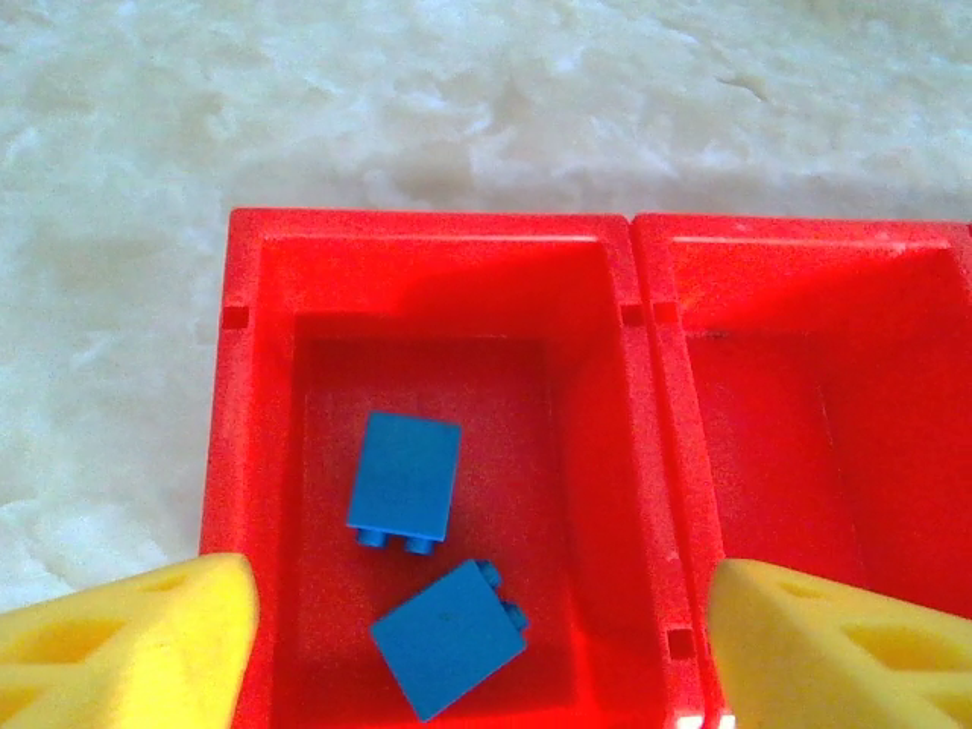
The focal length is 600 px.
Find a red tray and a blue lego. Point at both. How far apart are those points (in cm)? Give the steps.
Red tray: pixel (740, 388), depth ≈ 25.5 cm
Blue lego: pixel (453, 634), depth ≈ 18.4 cm
Difference in the image plane ≈ 14.1 cm
Depth difference = 25.5 - 18.4 = 7.1 cm
Straight-line distance = √(difference in the image plane² + depth difference²) = √(14.1² + 7.1²) = 15.8 cm
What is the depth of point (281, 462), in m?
0.193
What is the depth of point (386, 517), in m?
0.192
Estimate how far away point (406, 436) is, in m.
0.201
